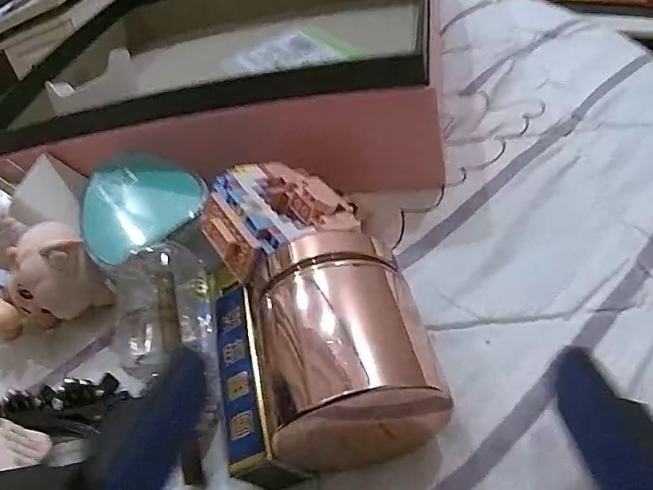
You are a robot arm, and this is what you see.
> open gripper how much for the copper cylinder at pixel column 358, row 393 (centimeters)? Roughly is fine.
Just about 4 cm.
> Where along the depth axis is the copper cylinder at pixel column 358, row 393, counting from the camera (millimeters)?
Depth: 101 mm.
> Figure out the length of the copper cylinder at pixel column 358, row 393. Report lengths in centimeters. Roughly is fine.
About 6 cm, I think.
